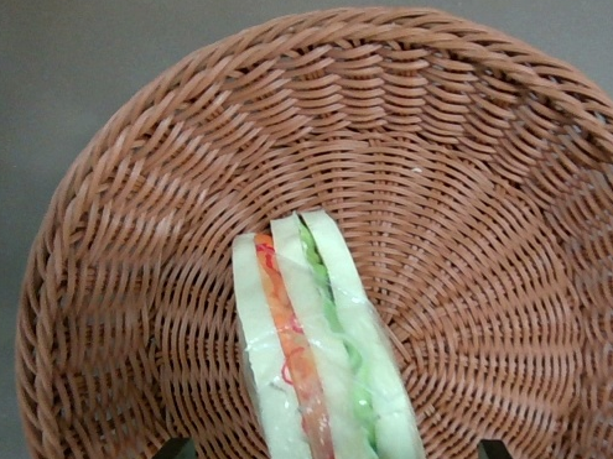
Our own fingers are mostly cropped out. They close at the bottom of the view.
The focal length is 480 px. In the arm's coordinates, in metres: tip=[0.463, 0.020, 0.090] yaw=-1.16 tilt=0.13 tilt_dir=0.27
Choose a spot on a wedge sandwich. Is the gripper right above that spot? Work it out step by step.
Wedge sandwich: pixel (331, 412)
Where the gripper would land: (340, 448)
Offset right in the image ≈ -0.002 m
Offset up in the image ≈ 0.016 m
Image right, in the arm's axes = (cos(yaw), sin(yaw)) = (cos(-1.16), sin(-1.16)) = (0.399, -0.917)
Image up, in the arm's axes = (-sin(yaw), cos(yaw)) = (0.917, 0.399)
Move = offset right × image right + offset up × image up = -0.002 × (0.399, -0.917) + 0.016 × (0.917, 0.399) = (0.014, 0.008) m
Goal = tip + move = (0.463, 0.020) + (0.014, 0.008) = (0.477, 0.028) m
Length of the move = √(0.014² + 0.008²) = 0.016 m
Lined up (within 0.02 m)? 0.016 < 0.02, so yes
